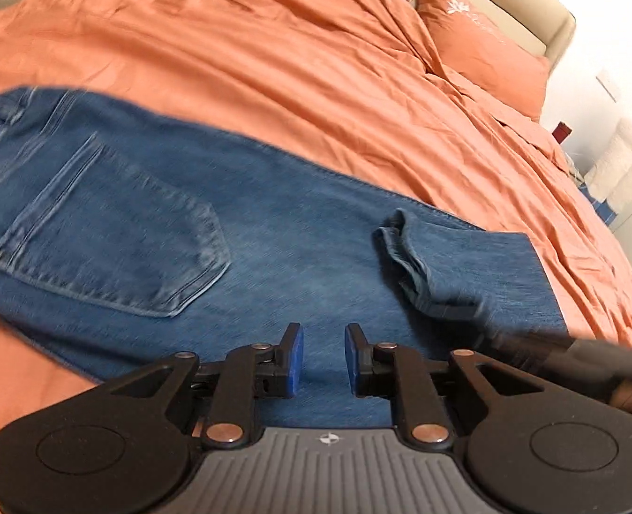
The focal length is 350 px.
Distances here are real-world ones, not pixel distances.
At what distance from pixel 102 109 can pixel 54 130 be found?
0.156 feet

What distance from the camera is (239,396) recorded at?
0.07 m

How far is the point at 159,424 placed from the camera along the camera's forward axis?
0.06 metres

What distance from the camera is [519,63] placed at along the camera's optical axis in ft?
3.32

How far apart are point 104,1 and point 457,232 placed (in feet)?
2.39

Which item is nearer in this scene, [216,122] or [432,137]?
[216,122]

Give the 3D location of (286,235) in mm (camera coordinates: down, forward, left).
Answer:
(-17, 277, 23)

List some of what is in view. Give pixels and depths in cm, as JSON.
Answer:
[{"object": "back pocket", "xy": [111, 235], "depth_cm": 19.2}, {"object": "orange pillow", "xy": [482, 38], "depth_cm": 93.0}, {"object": "jeans", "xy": [149, 216], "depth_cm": 21.2}]

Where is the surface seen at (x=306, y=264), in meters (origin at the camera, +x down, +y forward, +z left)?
(0.006, 0.267, 0.007)

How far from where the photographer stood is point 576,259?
1.753 ft

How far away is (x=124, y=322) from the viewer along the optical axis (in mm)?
171

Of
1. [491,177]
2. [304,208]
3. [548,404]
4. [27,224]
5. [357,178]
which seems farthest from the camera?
[491,177]

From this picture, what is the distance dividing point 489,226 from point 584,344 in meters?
0.36

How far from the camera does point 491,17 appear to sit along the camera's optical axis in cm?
104.1

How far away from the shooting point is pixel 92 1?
1.380 ft

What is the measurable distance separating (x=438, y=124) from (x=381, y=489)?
63.7 cm

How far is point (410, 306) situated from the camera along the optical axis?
0.28m

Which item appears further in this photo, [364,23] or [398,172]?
[364,23]
